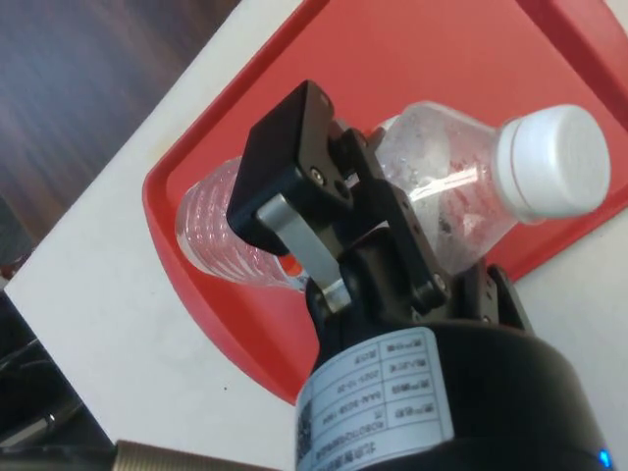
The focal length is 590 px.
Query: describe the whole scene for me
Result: A black robot gripper reaches over a clear plastic bottle that lies on a red tray. The tray sits on a white tabletop, with a dark brown wood-look surface beyond it. The gripper body has a white printed label on it, and there's a small blue light at its edge.
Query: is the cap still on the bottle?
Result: Yes, the cap is on the bottle.
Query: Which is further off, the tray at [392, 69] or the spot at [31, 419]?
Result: the spot at [31, 419]
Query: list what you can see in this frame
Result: A black gripper with a printed label, a clear plastic bottle with a white cap, a red tray, a white tabletop and a dark brown wood-look surface.
